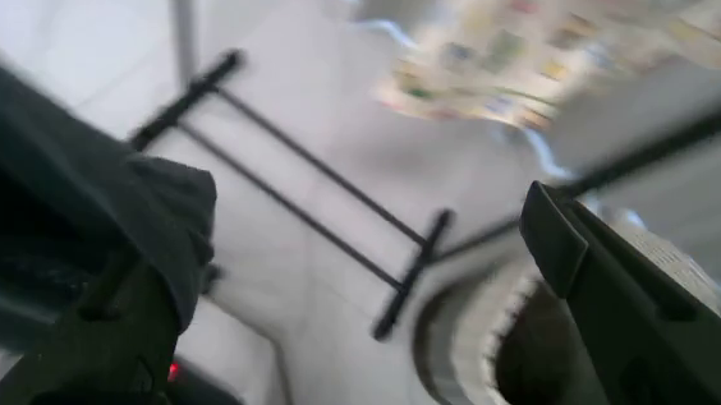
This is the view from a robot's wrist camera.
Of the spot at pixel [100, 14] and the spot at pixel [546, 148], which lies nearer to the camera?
Looks like the spot at pixel [100, 14].
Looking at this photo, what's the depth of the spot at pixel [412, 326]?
101.4 cm, roughly.
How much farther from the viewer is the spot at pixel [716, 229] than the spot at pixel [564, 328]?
25.4 cm more distance.
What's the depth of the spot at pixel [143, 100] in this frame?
The camera is 98.8 cm from the spot at pixel [143, 100].
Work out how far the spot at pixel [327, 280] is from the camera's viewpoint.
It's 99.1 cm away.
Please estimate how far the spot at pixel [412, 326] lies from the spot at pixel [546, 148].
Around 76.3 cm, point to point.
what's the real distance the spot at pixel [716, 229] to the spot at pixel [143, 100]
I get 165.4 cm.
